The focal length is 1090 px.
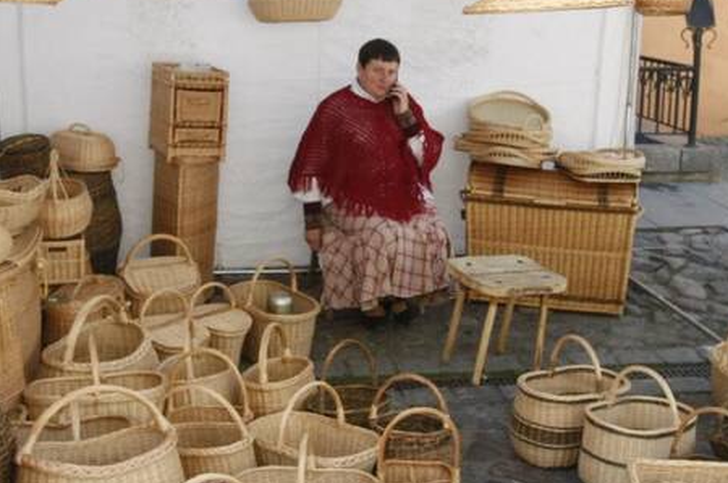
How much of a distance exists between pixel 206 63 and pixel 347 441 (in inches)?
132

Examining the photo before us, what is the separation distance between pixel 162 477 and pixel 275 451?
485mm

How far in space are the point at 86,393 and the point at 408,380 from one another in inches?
80.2

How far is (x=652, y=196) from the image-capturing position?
31.7 ft

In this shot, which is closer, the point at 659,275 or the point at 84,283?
the point at 84,283

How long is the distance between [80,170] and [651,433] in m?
3.59

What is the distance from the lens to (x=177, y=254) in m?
6.04

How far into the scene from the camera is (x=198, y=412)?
13.4ft

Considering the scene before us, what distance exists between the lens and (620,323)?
249 inches

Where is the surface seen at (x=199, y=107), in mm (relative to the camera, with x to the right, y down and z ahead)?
(-930, -762, 6175)

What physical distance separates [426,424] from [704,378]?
1737 mm

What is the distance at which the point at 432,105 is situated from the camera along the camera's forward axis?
7024 mm

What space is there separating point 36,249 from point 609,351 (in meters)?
3.00

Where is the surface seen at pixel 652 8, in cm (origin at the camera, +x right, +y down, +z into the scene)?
(107, -87, 405)

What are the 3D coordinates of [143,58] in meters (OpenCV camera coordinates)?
(-1.34, -1.11, 6.60)

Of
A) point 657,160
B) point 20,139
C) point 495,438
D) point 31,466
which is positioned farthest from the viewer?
point 657,160

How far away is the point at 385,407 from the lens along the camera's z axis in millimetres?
4573

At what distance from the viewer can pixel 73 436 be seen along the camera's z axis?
3.74 m

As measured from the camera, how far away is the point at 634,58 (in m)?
7.17

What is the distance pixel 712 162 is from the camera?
10813mm

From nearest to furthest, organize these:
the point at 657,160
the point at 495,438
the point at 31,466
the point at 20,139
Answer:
the point at 31,466, the point at 495,438, the point at 20,139, the point at 657,160

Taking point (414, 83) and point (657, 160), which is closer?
point (414, 83)
